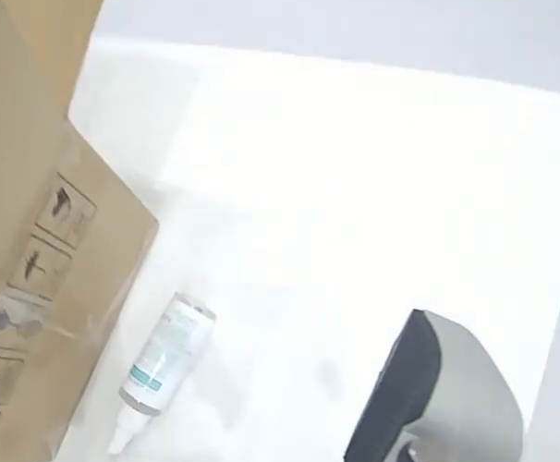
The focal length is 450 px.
(1) Point [339, 427] or point [279, 10]: which one is farther away from the camera?
Solution: point [279, 10]
(2) Say whether point [225, 456] sits closer to the lens than point [192, 183] does.
Solution: yes
(3) Which is further off, point [496, 457] or point [324, 296]?
Solution: point [324, 296]
